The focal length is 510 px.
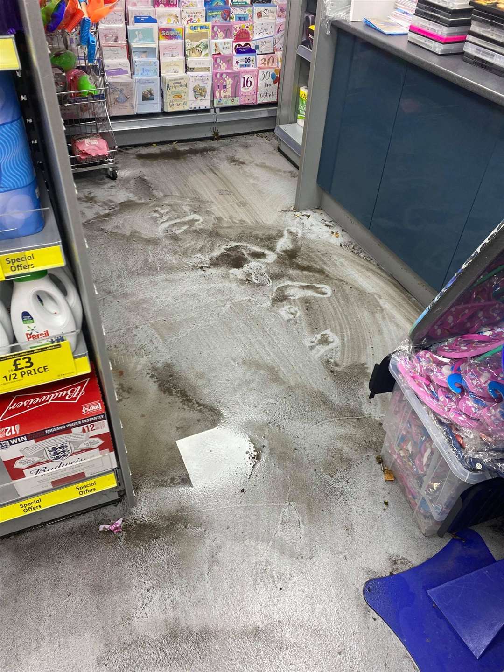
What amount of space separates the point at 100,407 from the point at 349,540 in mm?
1028

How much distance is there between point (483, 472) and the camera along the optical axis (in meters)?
1.56

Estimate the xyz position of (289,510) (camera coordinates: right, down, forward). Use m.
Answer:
(0.14, 0.67, 1.95)

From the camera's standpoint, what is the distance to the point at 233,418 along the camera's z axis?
7.47 feet

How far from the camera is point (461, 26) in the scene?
8.06ft

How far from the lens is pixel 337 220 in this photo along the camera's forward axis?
3650 mm

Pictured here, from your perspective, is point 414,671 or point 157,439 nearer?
point 414,671

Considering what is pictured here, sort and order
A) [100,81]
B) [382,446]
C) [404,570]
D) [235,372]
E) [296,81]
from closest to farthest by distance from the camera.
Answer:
[404,570] → [382,446] → [235,372] → [100,81] → [296,81]

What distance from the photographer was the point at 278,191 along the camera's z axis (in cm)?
399

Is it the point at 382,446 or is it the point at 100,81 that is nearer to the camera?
the point at 382,446

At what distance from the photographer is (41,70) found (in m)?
1.02

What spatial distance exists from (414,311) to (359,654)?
1.85 m

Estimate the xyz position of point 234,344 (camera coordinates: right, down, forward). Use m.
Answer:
(-0.09, 0.04, 2.65)

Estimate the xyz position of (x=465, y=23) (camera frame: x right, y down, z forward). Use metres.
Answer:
(1.03, -1.51, 2.46)

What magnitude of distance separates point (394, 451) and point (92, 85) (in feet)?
10.2

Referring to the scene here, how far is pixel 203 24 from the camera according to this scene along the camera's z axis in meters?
4.07

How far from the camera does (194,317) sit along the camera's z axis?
2.81 m

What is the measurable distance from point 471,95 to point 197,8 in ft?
8.92

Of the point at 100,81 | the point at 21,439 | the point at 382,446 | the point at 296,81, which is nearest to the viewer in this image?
the point at 21,439

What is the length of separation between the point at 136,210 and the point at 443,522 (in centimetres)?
284

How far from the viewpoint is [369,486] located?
204 cm

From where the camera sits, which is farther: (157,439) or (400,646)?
(157,439)

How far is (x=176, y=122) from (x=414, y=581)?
4009 millimetres
